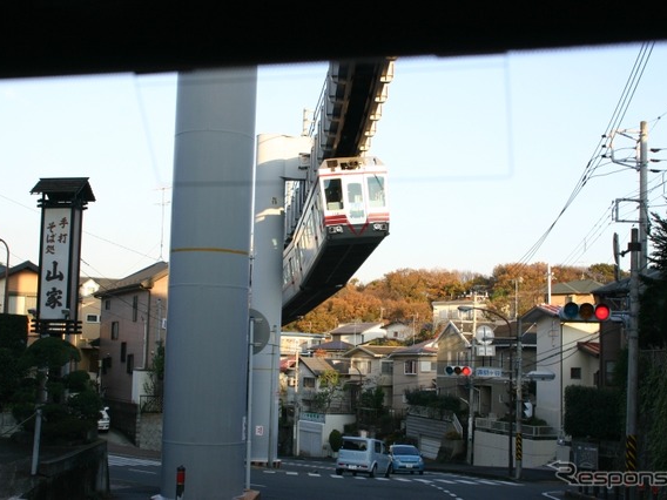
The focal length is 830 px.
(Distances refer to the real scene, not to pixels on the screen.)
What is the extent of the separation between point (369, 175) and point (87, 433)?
44.4 feet

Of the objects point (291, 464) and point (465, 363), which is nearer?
point (291, 464)

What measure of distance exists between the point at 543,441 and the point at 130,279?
83.7 ft

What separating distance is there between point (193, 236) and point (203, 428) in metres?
3.12

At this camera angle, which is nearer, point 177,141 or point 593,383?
point 177,141

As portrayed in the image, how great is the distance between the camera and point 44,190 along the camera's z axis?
17.7 meters

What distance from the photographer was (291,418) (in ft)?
215

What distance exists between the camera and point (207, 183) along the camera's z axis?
13683mm

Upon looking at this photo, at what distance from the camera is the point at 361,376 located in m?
67.7

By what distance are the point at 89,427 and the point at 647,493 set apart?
50.8 feet

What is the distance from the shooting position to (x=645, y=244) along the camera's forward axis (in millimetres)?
24592

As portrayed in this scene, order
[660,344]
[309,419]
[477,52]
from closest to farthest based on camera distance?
[477,52] → [660,344] → [309,419]

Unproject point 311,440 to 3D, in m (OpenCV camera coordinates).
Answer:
(-1.61, 14.12, 61.74)

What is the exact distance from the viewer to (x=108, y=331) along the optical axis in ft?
173

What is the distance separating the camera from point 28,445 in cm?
1563

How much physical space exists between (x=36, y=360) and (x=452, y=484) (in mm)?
18697

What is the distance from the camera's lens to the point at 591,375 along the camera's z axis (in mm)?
46394

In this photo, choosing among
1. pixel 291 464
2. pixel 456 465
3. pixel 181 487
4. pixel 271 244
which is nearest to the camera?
pixel 181 487

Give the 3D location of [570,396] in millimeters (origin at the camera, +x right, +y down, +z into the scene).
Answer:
(9356, 5781, 33094)

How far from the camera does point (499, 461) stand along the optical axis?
48.4 metres

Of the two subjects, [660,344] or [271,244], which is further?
[271,244]

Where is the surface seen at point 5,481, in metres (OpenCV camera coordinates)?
(-5.21, 3.68, 13.18)

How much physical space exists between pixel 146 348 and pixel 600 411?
25.4 m
